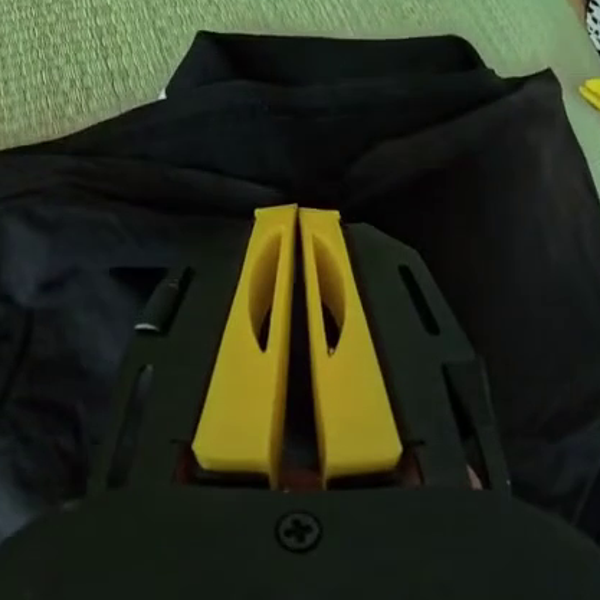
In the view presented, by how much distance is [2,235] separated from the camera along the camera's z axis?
0.127 m

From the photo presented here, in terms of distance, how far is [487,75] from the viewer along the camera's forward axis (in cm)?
26.6

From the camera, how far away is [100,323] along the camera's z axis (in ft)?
0.488

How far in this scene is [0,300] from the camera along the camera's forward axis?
5.12 inches

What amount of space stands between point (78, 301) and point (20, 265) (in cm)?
2.7

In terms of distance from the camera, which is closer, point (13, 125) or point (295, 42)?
point (13, 125)

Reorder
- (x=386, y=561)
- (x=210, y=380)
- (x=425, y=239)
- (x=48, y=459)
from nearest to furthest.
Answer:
(x=386, y=561)
(x=210, y=380)
(x=48, y=459)
(x=425, y=239)

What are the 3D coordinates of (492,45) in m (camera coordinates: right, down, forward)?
(0.205, -0.258, 0.337)

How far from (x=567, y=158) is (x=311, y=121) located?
299mm

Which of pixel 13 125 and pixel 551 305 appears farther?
pixel 551 305

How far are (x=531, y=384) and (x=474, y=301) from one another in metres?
0.092

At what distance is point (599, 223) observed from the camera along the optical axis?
0.343m

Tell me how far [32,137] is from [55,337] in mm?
90

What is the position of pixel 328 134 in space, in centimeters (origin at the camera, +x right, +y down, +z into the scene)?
(1.5, -8.4, 19.4)

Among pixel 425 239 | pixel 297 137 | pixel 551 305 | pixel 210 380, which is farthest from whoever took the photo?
pixel 551 305

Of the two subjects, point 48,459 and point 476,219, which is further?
point 476,219

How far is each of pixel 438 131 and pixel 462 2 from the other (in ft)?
0.744

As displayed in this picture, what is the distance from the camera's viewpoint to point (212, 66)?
0.163 m

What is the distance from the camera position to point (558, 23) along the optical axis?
18.38 inches

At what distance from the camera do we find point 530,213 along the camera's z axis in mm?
295

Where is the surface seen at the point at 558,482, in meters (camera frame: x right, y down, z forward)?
(0.210, 0.159, 0.280)

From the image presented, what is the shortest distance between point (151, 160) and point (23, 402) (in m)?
0.112

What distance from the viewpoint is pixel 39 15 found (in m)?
0.146
